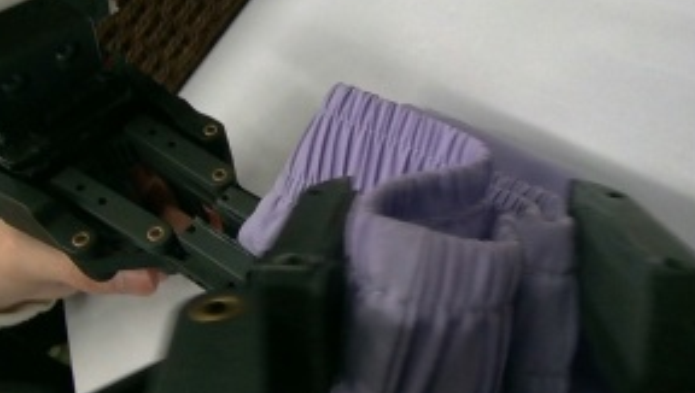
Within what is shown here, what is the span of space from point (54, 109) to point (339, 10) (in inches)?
6.48

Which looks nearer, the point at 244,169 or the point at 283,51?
the point at 244,169

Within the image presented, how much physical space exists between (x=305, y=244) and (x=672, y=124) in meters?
0.12

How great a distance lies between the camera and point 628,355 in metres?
0.07

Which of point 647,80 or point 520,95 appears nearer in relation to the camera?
point 647,80

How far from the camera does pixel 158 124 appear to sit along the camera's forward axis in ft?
0.66

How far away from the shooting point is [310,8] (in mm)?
326

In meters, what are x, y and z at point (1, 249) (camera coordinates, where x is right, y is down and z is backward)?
(-0.137, 0.021, -0.226)

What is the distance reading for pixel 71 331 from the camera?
0.35 m

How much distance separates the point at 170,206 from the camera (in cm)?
21.3

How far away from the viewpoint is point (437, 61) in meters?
0.23

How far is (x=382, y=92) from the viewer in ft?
0.79

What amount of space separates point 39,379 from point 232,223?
0.47 metres

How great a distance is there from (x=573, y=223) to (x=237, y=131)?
255 millimetres

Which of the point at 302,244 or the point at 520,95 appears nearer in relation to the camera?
the point at 302,244

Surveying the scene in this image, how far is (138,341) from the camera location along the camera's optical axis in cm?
29.3

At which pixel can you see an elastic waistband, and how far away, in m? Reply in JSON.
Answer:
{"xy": [428, 239], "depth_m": 0.076}

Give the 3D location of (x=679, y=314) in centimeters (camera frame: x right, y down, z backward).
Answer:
(4.6, 1.6, -6.8)
